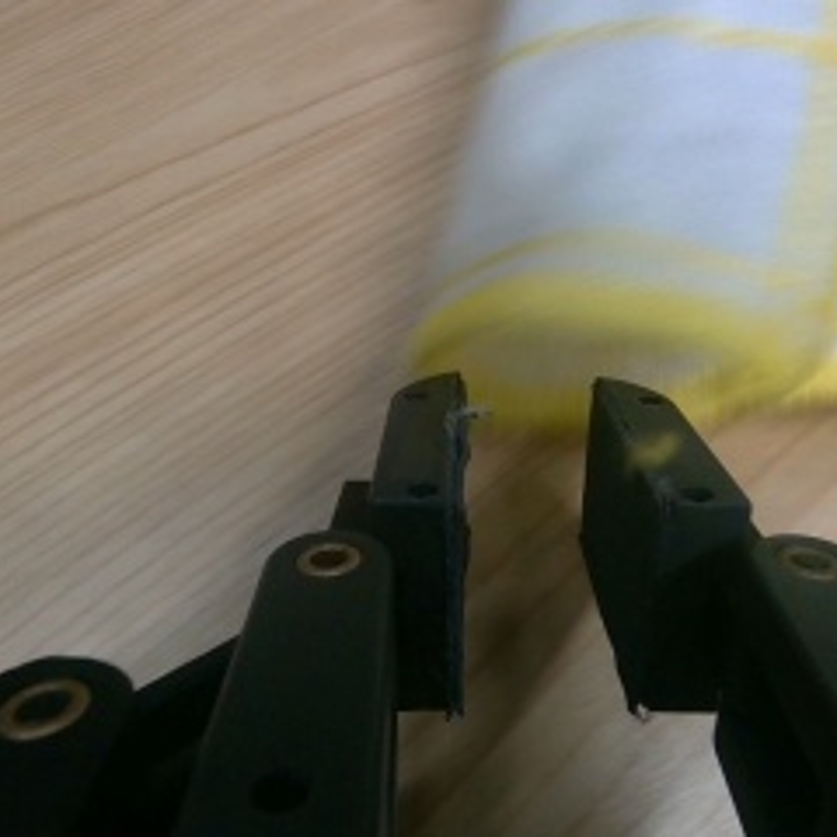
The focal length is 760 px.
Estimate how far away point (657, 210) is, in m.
0.11
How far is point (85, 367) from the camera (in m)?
0.12
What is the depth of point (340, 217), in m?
0.13
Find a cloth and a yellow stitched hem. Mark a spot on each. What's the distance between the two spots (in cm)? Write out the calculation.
Cloth: pixel (674, 252), depth ≈ 10.4 cm
Yellow stitched hem: pixel (573, 326), depth ≈ 10.1 cm
Gap in the image plane ≈ 1.8 cm
Depth gap = 10.4 − 10.1 = 0.3 cm
Straight-line distance = √(gap in the image plane² + depth gap²) = √(1.8² + 0.3²) = 1.8 cm
